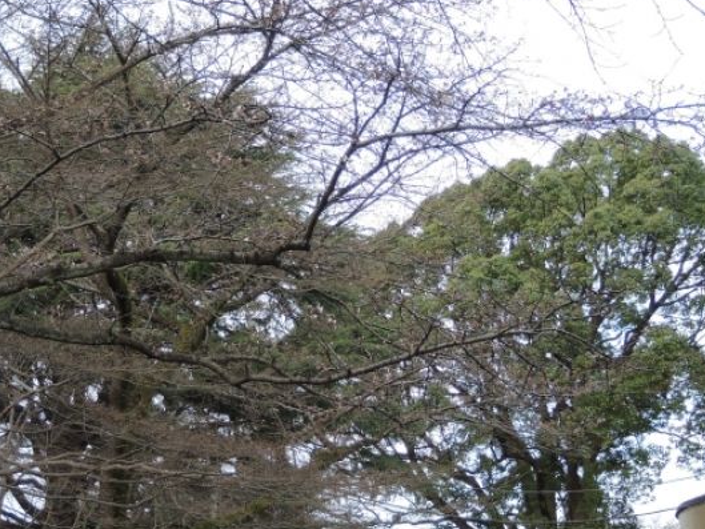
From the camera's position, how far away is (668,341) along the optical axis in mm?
29117

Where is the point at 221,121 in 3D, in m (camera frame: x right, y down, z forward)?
(-0.73, -0.79, 7.39)

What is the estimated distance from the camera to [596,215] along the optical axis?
30.7 meters

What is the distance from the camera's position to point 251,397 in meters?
9.93

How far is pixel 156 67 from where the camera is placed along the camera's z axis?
8.06m

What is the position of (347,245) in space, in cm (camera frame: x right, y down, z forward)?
(-4, -11, 830)

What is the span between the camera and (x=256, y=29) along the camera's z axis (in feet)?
22.4

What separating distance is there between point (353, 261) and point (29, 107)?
2226mm

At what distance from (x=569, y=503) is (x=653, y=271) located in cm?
631

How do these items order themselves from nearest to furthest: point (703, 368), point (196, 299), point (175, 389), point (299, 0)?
point (299, 0)
point (196, 299)
point (175, 389)
point (703, 368)

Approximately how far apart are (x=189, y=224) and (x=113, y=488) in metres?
8.85

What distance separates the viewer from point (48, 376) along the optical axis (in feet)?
46.2

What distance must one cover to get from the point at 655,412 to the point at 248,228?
2364 centimetres

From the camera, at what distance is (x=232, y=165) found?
8090mm

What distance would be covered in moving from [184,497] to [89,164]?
29.5 ft

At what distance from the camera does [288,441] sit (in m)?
13.0

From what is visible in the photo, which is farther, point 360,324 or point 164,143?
point 360,324

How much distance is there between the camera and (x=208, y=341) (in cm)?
1451

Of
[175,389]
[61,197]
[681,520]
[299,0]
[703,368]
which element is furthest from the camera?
[681,520]

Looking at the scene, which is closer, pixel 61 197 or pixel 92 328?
pixel 61 197

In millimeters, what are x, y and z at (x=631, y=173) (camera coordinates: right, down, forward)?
(6151, -1990, 30256)

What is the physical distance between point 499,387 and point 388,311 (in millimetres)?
846
